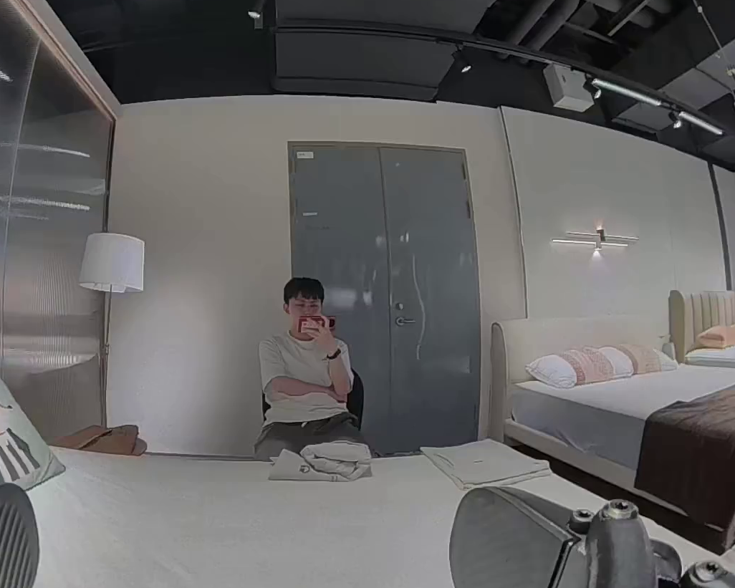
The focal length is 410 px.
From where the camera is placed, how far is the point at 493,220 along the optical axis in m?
3.27

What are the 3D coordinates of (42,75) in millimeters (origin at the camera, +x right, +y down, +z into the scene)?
(-1699, -1270, 1528)

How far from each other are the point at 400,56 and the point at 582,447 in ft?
9.03

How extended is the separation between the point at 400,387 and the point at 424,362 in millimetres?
260

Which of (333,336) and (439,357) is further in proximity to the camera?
(439,357)

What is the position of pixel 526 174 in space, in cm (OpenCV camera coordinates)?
(143.4, -101.1, 337.3)

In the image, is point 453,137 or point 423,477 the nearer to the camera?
point 423,477

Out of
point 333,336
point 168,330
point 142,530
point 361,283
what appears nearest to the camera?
point 142,530

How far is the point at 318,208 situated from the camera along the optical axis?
293.8 cm

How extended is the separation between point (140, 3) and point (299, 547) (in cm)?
392.2

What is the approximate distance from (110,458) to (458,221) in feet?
9.37

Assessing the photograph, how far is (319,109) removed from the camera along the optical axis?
3.01 meters

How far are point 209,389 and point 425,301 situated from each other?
1.69 m

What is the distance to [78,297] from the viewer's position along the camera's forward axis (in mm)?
2061

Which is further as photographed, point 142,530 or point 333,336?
point 333,336

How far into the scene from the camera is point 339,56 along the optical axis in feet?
8.55

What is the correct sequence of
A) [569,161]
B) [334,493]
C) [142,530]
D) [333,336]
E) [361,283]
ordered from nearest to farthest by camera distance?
[142,530], [334,493], [333,336], [361,283], [569,161]

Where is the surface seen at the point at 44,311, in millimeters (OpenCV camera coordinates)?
(-1655, 94, 1641)

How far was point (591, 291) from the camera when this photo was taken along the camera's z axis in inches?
134.98

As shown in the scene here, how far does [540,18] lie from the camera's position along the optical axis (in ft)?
10.00

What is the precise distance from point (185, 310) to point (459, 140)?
2567mm

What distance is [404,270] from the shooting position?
305.2 cm

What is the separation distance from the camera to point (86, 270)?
1.78 metres
